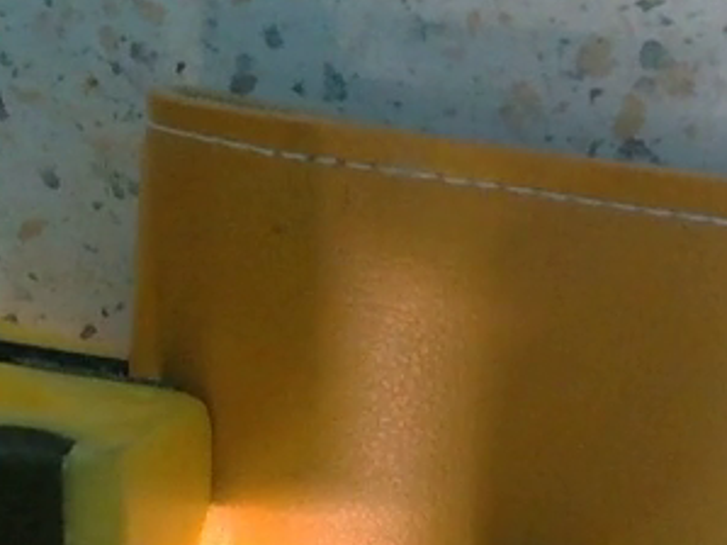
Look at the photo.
(1) Work out how far pixel x=392, y=164 is from the camera's viewpoint. Roughly is fine.
Solution: 87 millimetres
(2) Quick one: pixel x=27, y=256 or pixel x=650, y=74, which is farther out from the camera?
Solution: pixel x=27, y=256
(3) What depth would a depth sensor at the camera report for pixel x=499, y=524? Roughly is fine.
Solution: 93 millimetres
(4) Report the depth value at pixel x=103, y=375. Roughly is fine.
Solution: 96 millimetres
(5) camera to pixel x=669, y=244 distance pls
Roughly is fine.
Solution: 82 millimetres
